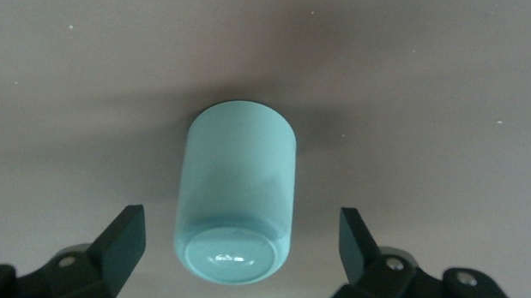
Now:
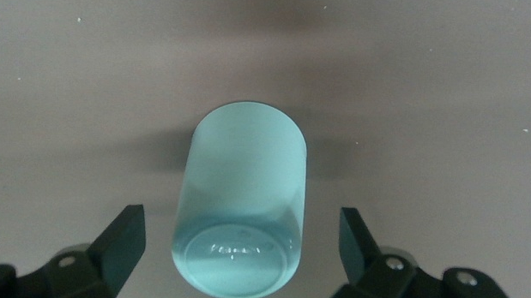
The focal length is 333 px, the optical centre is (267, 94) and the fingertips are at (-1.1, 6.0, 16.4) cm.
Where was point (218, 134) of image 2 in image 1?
[211, 137]
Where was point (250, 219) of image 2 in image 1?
[243, 221]
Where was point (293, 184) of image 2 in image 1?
[283, 184]
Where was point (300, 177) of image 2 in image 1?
[289, 175]
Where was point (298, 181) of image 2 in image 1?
[288, 179]
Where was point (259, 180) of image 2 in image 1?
[251, 183]
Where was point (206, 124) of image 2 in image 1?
[199, 125]
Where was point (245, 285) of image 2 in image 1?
[241, 273]
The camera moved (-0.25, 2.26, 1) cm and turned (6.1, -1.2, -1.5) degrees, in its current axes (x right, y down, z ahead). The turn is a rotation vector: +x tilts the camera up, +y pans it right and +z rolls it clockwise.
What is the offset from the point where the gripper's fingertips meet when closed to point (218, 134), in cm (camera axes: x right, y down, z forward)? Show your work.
Match in image 1: (211, 137)
Lens distortion: small
Without the rotation = (211, 137) rotated by (-6.1, 1.2, 1.5) degrees = (216, 172)
Shift in y = 172 - 134 = 38 px
Pixels from centre = 172 - 94 = 78 px
Depth = (focal length * move down - pixels from centre * move ahead) / shift = (333 * 2.26 - 78 * 1) / 38 = (752.58 - 78) / 38 = 674.58 / 38 = 17.8 cm
Right of the camera = (x - centre x) * depth / focal length = (218 - 267) * 17.8 / 333 = -2.6 cm
Down from the camera = (y - centre y) * depth / focal length = (134 - 94) * 17.8 / 333 = 2.1 cm
Offset = (right, down, depth) - fingertips = (-2.6, 2.1, 17.8) - (-1.1, 6.0, 16.4) = (-1.5, -3.9, 1.4) cm
If I closed now, would that point be between the fingertips? no
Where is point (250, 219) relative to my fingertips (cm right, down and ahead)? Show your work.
Match in image 1: (243, 221)
Lens distortion: small
Without the rotation = (243, 221) rotated by (-6.1, 1.2, 1.5) degrees = (245, 263)
Shift in y = 263 - 219 = 44 px
Pixels from centre = 263 - 94 = 169 px
Depth = (focal length * move down - pixels from centre * move ahead) / shift = (333 * 2.26 - 169 * 1) / 44 = (752.58 - 169) / 44 = 583.58 / 44 = 13.3 cm
Right of the camera = (x - centre x) * depth / focal length = (250 - 267) * 13.3 / 333 = -0.7 cm
Down from the camera = (y - centre y) * depth / focal length = (219 - 94) * 13.3 / 333 = 5.0 cm
Offset = (right, down, depth) - fingertips = (-0.7, 5.0, 13.3) - (-1.1, 6.0, 16.4) = (0.4, -1.0, -3.1) cm
If I closed now, would that point be between the fingertips? maybe
